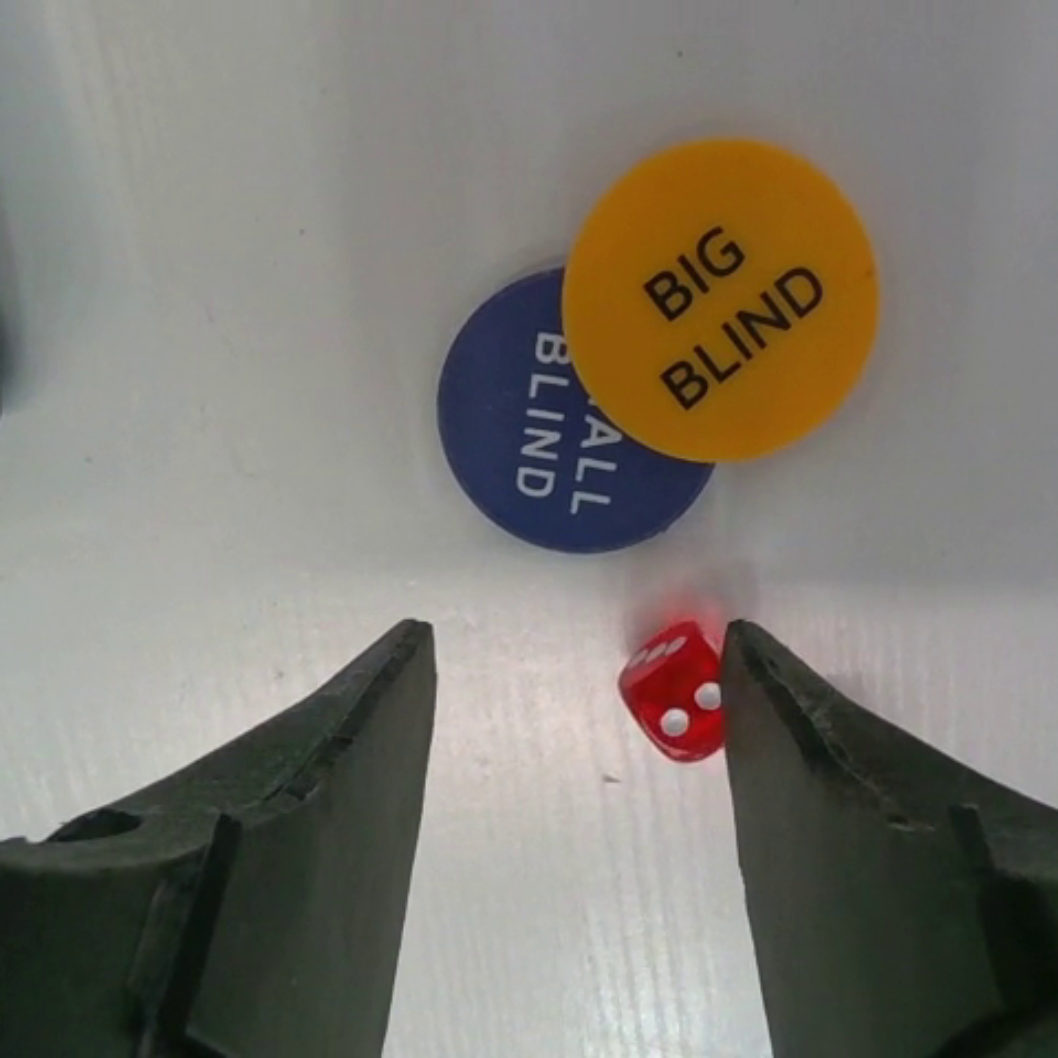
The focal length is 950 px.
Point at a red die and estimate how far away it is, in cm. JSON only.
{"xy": [666, 684], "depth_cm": 16.1}
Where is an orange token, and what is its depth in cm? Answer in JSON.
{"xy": [719, 303], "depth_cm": 14.6}
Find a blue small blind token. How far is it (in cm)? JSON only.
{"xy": [556, 474], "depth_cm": 16.0}
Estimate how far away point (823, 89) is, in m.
0.141
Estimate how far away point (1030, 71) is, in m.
0.138
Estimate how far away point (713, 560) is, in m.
0.166
